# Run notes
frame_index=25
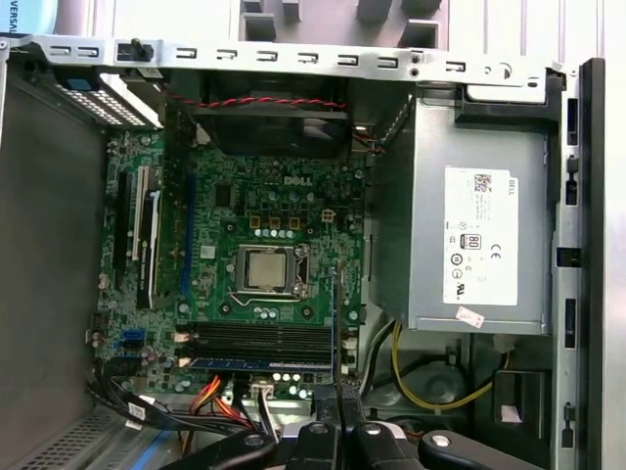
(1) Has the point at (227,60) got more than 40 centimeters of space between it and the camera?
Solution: Nope.
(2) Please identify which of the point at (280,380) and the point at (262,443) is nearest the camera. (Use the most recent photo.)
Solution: The point at (262,443).
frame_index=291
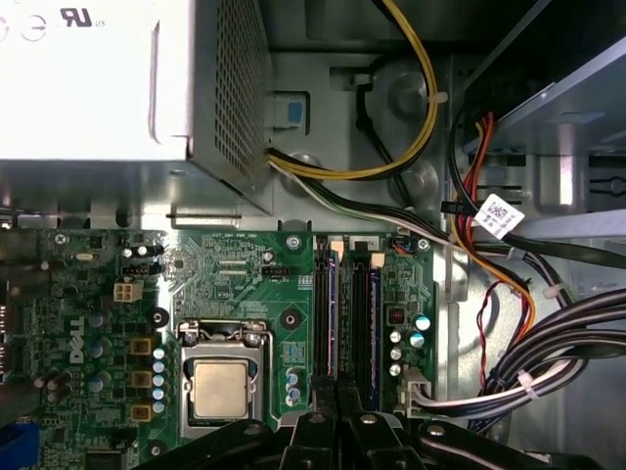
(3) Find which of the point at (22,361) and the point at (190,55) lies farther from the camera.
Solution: The point at (22,361).
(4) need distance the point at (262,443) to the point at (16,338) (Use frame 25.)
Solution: ~24.8 centimeters.
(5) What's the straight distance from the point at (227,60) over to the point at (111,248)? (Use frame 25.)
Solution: ~23.1 centimeters.
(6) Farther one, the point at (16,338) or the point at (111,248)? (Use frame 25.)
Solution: The point at (111,248).
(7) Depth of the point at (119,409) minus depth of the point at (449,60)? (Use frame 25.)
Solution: ~7.8 centimeters.
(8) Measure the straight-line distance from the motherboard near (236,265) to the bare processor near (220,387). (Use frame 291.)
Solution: ~6.7 centimeters.
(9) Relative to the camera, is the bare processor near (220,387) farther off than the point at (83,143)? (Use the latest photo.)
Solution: Yep.
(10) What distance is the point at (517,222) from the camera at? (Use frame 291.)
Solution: ~13.2 centimeters.
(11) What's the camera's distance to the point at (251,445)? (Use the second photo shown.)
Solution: ~9.8 centimeters.
